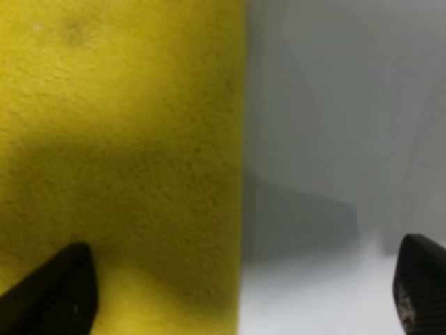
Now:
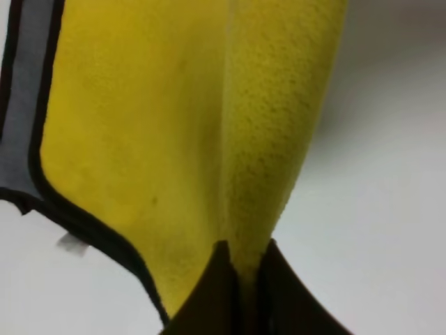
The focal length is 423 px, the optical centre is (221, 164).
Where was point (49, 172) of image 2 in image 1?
out of view
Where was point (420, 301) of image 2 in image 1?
out of view
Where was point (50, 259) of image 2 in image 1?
out of view
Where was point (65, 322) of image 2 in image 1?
out of view
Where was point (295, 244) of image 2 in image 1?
out of view
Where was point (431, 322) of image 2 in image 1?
out of view
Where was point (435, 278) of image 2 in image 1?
out of view
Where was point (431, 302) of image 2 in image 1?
out of view
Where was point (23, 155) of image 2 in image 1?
out of view
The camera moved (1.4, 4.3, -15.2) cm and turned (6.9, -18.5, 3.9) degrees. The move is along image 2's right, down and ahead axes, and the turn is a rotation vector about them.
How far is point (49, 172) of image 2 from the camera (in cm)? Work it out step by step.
In image 1: out of view, so can't triangulate
Depth by eye ≈ 28.5 cm
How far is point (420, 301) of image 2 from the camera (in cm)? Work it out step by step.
In image 1: out of view, so can't triangulate
Depth by eye ≈ 25.2 cm
